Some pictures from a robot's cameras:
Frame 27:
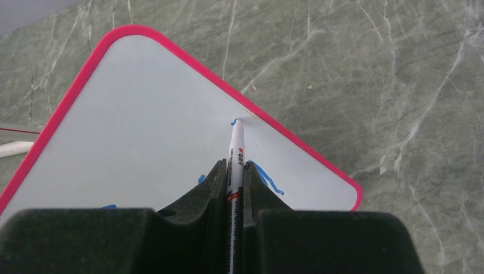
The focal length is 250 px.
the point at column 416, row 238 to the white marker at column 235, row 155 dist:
25 cm.
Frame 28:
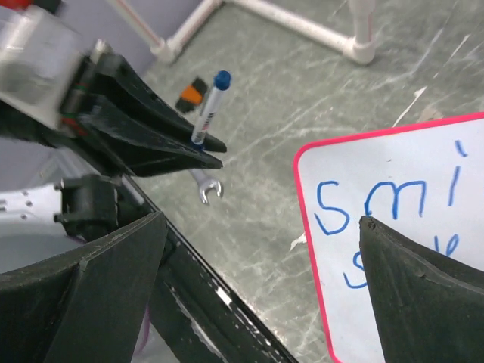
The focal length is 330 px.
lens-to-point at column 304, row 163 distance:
34 cm.
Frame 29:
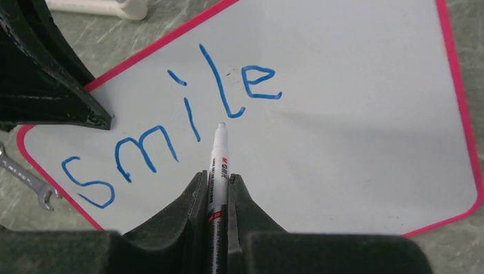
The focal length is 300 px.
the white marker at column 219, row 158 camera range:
15 cm.
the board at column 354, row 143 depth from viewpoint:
26 cm.
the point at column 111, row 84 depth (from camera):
23 cm.
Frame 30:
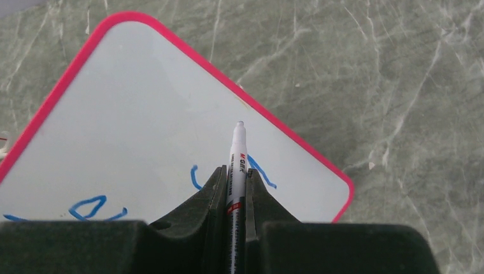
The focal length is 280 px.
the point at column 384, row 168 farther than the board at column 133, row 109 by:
13 cm.
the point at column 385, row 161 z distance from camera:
31 cm.
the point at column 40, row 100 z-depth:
48 cm.
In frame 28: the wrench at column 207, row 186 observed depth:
57 cm.
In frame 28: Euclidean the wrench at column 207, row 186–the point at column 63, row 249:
31 cm.
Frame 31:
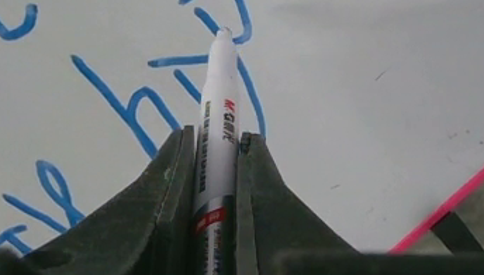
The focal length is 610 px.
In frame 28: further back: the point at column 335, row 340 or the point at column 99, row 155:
The point at column 335, row 340.
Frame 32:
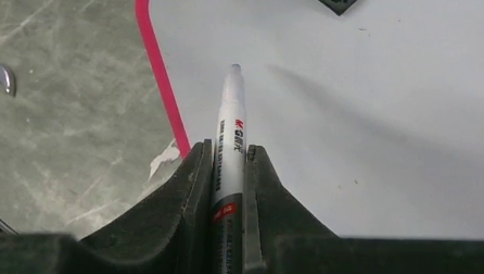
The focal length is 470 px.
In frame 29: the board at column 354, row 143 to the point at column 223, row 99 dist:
12 cm.
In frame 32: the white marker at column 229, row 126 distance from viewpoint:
15 cm.
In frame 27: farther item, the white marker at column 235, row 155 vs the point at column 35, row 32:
The point at column 35, row 32.
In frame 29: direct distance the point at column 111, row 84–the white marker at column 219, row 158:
14 cm.
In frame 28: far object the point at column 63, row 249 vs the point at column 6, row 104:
The point at column 63, row 249.
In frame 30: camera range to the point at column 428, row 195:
30 cm.
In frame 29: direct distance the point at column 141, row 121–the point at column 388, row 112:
20 cm.
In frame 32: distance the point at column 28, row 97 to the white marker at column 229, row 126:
33 cm.
